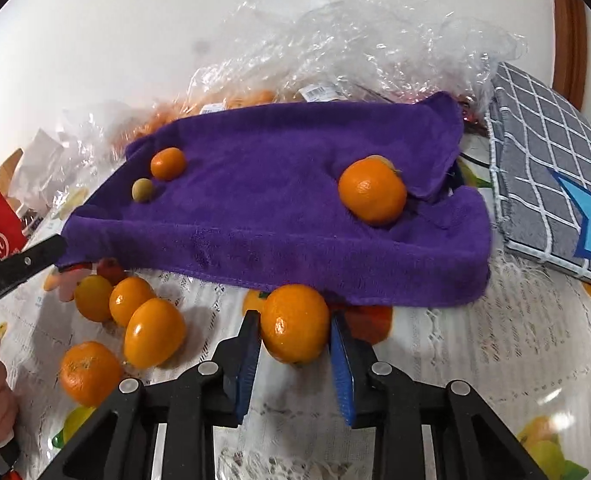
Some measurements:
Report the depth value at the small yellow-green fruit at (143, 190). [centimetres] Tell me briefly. Depth: 23.2 cm.
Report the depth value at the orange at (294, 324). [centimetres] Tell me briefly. Depth: 10.0 cm.
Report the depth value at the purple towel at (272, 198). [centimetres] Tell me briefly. Depth: 20.5 cm.
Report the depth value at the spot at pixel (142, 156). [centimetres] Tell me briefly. Depth: 27.2 cm.
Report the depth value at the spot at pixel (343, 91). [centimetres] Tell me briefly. Depth: 28.0 cm.
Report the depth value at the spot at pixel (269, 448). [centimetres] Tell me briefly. Depth: 9.1 cm.
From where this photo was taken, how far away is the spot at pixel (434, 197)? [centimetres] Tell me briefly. 15.7 cm, roughly.
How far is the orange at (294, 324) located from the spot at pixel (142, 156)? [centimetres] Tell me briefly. ~28.7 cm
